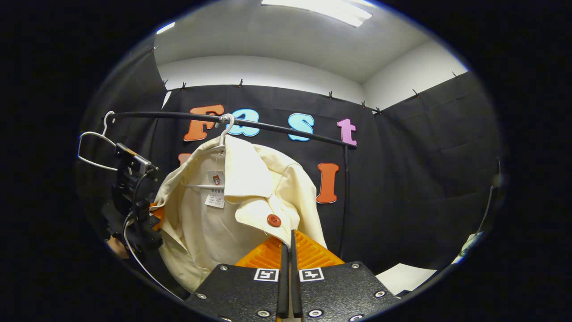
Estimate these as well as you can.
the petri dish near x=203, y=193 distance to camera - No petri dish in view.
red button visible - True.
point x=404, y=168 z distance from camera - 94 cm.
